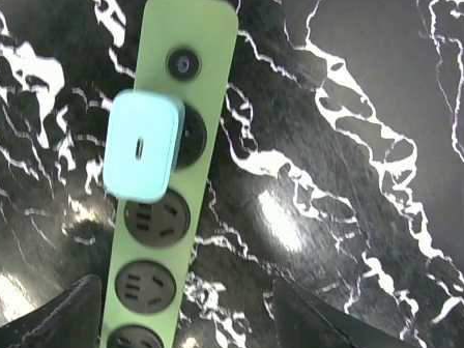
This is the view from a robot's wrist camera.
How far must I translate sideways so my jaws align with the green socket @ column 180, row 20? My estimate is 0.1in left.
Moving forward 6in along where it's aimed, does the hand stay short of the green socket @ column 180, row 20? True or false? false
